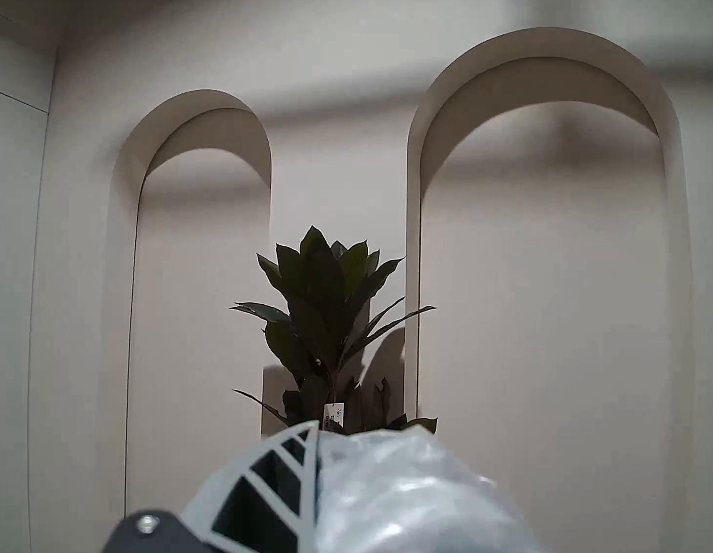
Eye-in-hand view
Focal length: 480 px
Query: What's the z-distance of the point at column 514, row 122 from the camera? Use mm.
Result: 1633 millimeters
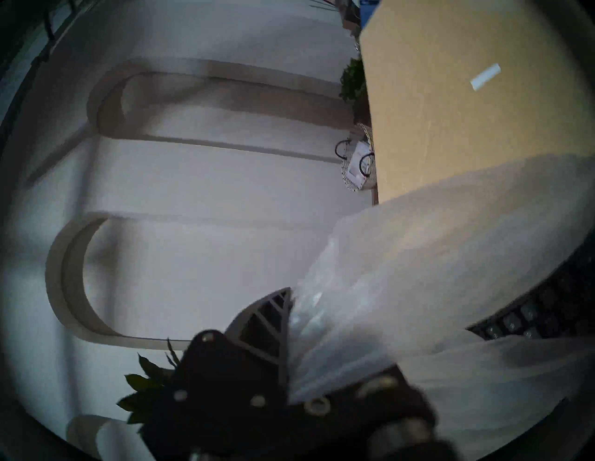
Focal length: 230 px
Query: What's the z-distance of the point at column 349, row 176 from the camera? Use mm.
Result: 1418 millimeters
